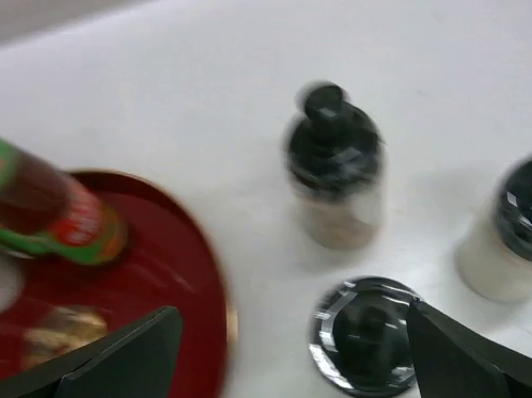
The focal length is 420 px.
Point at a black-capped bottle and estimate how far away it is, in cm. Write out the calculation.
Pixel: (333, 149)
Opposite edges: (287, 165), (382, 165)
Apparent size = 382 − 287 = 95 px
Physical size ≈ 5.6 cm
Distance = focal length × physical size / apparent size = 420 × 5.6 / 95 = 24.8 cm
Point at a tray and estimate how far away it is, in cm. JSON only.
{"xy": [168, 267], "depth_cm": 35.0}
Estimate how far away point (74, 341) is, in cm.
34.0
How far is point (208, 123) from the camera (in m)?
0.394
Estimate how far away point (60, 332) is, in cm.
34.4
